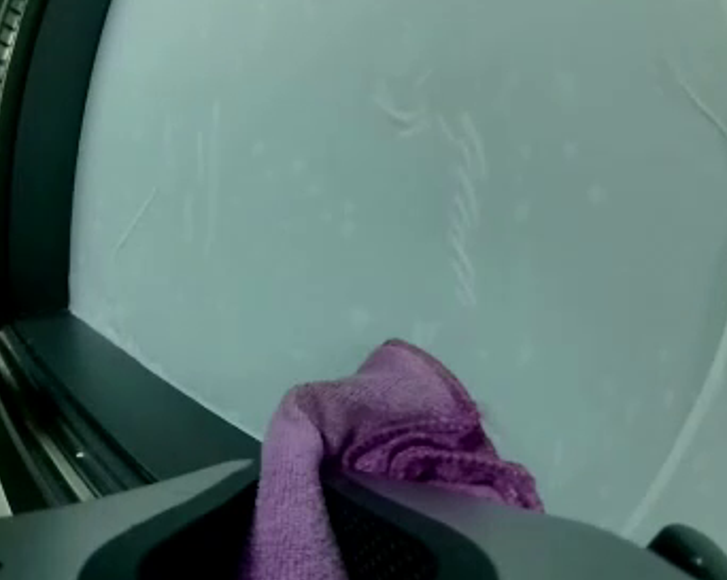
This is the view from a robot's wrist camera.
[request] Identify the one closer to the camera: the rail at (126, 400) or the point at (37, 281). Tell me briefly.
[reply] The rail at (126, 400) is closer to the camera.
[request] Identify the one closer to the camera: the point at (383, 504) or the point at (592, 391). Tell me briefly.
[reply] The point at (383, 504) is closer to the camera.
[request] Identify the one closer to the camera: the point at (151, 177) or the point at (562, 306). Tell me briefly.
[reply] The point at (562, 306) is closer to the camera.
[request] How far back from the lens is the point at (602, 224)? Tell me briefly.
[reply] Estimated at 3.6 in.
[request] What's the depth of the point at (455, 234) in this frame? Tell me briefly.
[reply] Close to 4.3 in.
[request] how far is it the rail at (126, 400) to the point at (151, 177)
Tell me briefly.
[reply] Straight line: 5.2 in.
